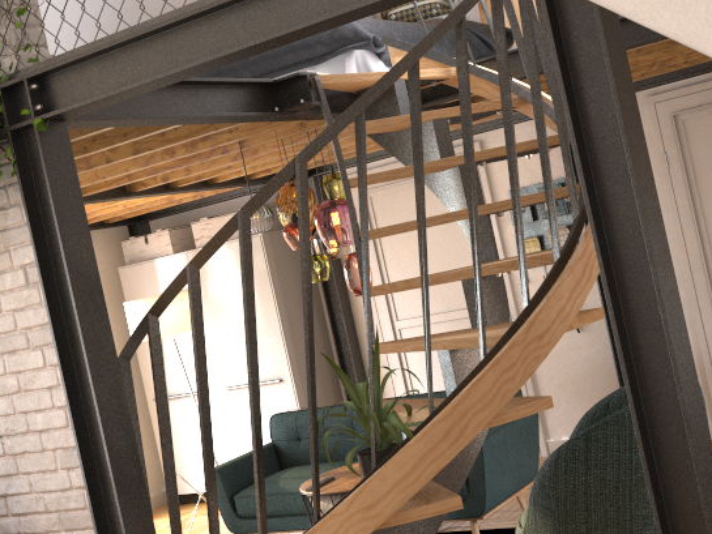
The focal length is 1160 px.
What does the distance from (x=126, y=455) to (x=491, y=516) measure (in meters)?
3.58

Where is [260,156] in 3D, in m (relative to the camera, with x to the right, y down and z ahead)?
(-0.55, -0.64, 6.71)

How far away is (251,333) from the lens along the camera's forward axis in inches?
149

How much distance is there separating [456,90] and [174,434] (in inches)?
186

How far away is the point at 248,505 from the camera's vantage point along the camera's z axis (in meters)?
7.13

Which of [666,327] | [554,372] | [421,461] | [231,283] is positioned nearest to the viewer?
[666,327]

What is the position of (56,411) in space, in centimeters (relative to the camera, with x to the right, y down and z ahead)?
(-102, 49, 400)

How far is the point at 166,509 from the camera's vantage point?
31.1 feet

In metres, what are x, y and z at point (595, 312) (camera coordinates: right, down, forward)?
(0.85, 0.16, 4.09)

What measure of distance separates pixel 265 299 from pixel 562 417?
7.72 ft

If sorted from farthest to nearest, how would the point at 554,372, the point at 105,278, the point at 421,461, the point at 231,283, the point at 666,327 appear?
the point at 105,278, the point at 231,283, the point at 554,372, the point at 421,461, the point at 666,327

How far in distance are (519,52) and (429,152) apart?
0.60 meters

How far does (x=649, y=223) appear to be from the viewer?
2.72 metres

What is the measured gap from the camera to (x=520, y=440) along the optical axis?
6606mm

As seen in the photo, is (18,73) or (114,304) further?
(114,304)

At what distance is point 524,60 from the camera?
509 centimetres

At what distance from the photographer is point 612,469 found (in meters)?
4.42

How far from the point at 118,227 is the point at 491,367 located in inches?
261

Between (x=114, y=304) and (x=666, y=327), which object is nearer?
(x=666, y=327)

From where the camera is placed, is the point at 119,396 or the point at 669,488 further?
the point at 119,396

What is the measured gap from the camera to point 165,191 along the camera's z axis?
7486mm

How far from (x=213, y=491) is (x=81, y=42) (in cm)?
484

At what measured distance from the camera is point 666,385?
9.13 ft
